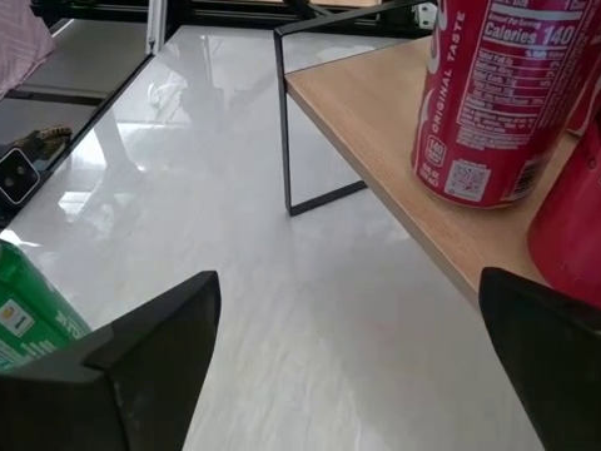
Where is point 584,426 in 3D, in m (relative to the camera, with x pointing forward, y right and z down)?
(0.071, 0.051, 0.036)

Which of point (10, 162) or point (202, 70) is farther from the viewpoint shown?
point (202, 70)

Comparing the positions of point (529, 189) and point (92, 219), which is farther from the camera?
point (92, 219)

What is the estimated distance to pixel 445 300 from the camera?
0.337m

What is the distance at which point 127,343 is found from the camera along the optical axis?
6.8 centimetres

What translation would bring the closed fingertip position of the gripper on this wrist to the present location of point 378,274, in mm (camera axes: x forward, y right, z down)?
(247, 56, 25)

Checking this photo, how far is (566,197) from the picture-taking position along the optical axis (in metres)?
0.152

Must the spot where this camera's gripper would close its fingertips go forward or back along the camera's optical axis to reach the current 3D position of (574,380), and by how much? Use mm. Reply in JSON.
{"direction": "back", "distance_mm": 37}

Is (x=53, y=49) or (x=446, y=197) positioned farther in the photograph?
(x=53, y=49)

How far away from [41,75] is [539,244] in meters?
2.623

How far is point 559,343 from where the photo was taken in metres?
0.076

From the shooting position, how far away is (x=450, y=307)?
0.333 m

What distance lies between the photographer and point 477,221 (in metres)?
0.200

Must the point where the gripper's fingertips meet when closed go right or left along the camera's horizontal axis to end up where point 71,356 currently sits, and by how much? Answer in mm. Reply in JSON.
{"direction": "left", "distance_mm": 49}

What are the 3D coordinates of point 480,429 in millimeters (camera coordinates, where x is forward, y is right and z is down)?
(271, 122, 138)

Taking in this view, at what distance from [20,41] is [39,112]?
57.4cm

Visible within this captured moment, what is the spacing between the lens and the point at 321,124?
0.265m

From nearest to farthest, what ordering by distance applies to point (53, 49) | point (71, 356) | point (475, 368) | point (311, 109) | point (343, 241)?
1. point (71, 356)
2. point (311, 109)
3. point (475, 368)
4. point (343, 241)
5. point (53, 49)

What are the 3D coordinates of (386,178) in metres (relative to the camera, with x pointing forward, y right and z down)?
(0.223, 0.047, -0.026)

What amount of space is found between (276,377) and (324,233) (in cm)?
14.4

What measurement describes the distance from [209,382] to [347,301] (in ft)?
0.410

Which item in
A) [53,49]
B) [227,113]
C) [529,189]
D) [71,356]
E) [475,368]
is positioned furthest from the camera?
[53,49]

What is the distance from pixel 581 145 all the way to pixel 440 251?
7.2 cm

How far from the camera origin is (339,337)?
1.047 feet

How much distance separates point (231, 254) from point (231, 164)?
5.00 inches

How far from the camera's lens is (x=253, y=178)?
1.455ft

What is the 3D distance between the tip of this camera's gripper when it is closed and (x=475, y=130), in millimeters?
102
